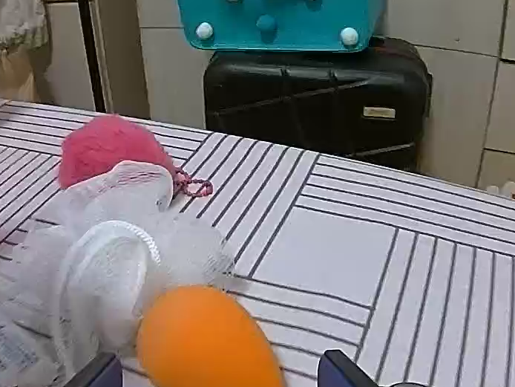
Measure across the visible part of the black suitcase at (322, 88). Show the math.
True size ≈ 34.5 cm
Edge pixels: (207, 64), (428, 110)
Size in pixels = sqrt((428 - 207)^2 + (110 - 64)^2) = 226 px
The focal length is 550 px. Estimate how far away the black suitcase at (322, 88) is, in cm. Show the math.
Distance from the camera = focal length * true size / size in pixels = 550 * 34.5 / 226 = 84.0 cm
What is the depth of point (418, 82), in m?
0.762
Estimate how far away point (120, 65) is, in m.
1.316
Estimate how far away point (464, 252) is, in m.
0.244
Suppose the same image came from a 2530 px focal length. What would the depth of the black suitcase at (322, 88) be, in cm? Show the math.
Distance from the camera = focal length * true size / size in pixels = 2530 * 34.5 / 226 = 386.2 cm
